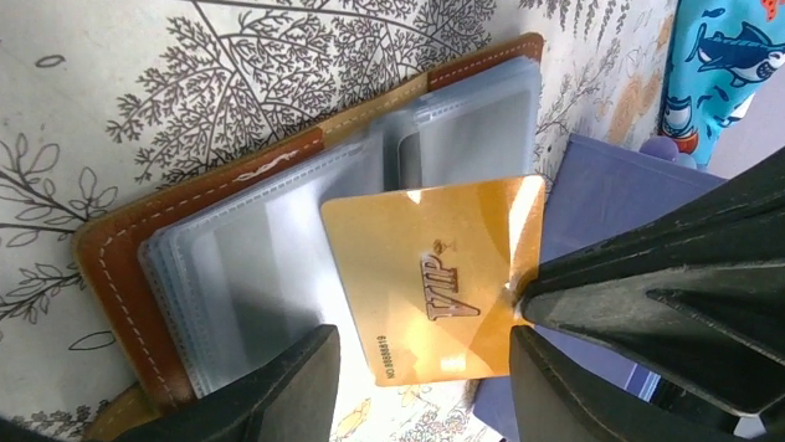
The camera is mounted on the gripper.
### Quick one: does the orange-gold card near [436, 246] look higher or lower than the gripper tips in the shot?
Higher

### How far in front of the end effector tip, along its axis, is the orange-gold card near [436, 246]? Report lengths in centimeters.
1.1

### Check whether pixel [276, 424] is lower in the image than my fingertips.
Yes

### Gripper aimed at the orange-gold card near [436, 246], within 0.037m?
Yes

